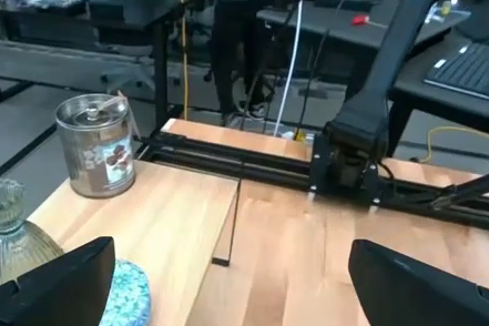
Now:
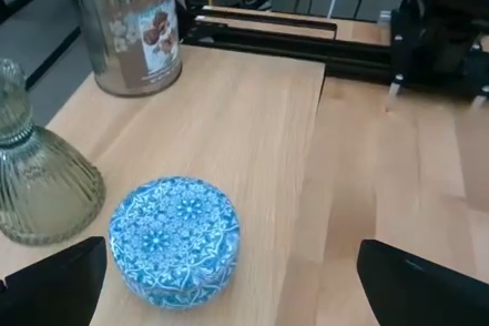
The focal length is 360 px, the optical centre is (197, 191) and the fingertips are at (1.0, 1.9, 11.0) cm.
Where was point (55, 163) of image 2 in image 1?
[33, 244]
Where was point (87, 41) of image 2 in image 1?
[65, 157]
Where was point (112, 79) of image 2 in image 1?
[82, 184]
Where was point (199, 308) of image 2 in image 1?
out of view
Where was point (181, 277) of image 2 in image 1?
[106, 323]
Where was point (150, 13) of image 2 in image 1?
[111, 146]
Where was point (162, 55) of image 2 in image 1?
[119, 172]
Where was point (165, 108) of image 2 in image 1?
[118, 208]
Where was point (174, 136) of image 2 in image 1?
[122, 229]
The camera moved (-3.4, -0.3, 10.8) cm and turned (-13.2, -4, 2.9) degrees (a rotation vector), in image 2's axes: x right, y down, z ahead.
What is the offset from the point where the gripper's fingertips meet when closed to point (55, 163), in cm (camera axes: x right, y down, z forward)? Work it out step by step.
Same point in image 1: (33, 244)
Lens distortion: small, but the parallax is too slight for a reliable depth
Depth ≈ 20.1 cm
Right of the camera = (x - centre x) * depth / focal length = (55 - 197) * 20.1 / 360 = -7.9 cm
Down from the camera = (y - centre y) * depth / focal length = (163 - 191) * 20.1 / 360 = -1.6 cm
From the fingertips = (right, down, depth) - fingertips = (-7.9, -1.6, 20.1) - (1.0, 1.9, 11.0) = (-8.9, -3.5, 9.1) cm
Would the fingertips close on that exact spot? no
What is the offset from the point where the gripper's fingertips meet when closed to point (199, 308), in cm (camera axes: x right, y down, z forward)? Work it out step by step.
Same point in image 1: out of view, so can't triangulate
Depth ≈ 18.3 cm
Right of the camera = (x - centre x) * depth / focal length = (199 - 197) * 18.3 / 360 = 0.1 cm
Down from the camera = (y - centre y) * depth / focal length = (308 - 191) * 18.3 / 360 = 5.9 cm
From the fingertips = (right, down, depth) - fingertips = (0.1, 5.9, 18.3) - (1.0, 1.9, 11.0) = (-0.9, 4.0, 7.3) cm
Would the fingertips close on that exact spot? no
